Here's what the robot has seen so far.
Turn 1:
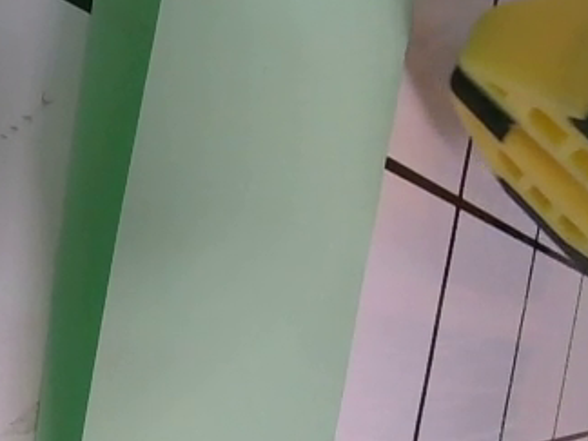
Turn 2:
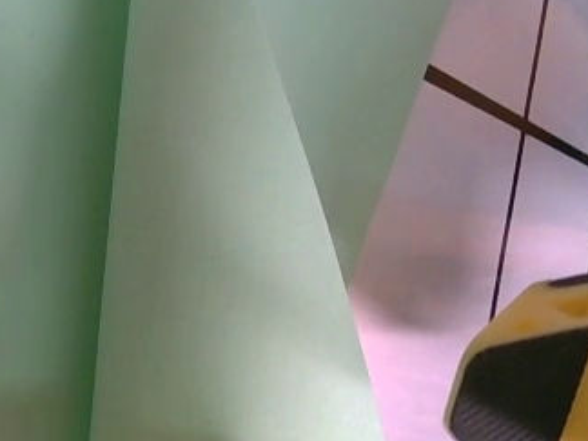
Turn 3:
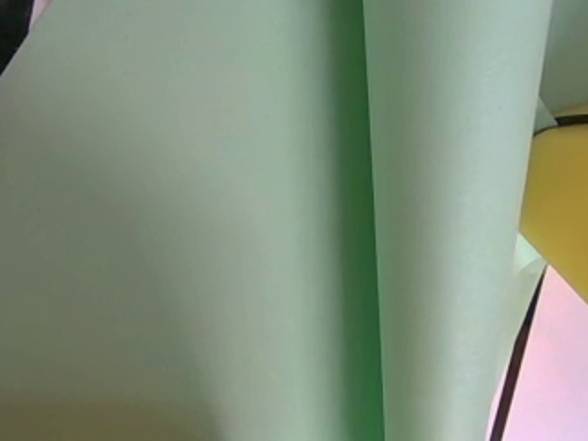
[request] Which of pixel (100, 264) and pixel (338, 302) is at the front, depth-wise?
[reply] pixel (100, 264)
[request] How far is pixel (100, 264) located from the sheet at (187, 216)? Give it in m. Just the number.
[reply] 0.012
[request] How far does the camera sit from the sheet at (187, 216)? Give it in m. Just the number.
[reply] 0.084
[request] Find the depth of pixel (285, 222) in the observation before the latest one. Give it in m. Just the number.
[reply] 0.109
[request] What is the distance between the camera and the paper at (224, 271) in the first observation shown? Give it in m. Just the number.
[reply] 0.150
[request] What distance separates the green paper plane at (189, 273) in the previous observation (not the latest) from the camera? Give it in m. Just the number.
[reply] 0.098
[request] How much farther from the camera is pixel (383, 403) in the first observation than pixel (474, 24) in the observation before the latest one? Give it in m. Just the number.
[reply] 0.049
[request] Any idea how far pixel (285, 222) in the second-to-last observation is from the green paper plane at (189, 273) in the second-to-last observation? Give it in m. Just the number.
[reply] 0.018
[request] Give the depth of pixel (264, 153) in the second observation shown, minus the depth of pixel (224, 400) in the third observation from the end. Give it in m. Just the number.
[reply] -0.050
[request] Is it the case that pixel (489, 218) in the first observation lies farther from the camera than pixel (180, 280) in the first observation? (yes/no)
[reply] Yes.
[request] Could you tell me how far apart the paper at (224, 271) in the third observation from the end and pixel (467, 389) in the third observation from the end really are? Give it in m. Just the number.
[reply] 0.177
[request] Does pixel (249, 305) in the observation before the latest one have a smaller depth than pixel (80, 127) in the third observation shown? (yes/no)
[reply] No.
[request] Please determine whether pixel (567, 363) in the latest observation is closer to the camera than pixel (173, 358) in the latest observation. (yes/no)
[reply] No.
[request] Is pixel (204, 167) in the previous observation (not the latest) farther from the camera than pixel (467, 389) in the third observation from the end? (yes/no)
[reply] No.
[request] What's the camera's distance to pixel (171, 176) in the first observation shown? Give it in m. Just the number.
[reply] 0.136
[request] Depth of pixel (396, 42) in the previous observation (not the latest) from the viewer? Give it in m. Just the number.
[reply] 0.155
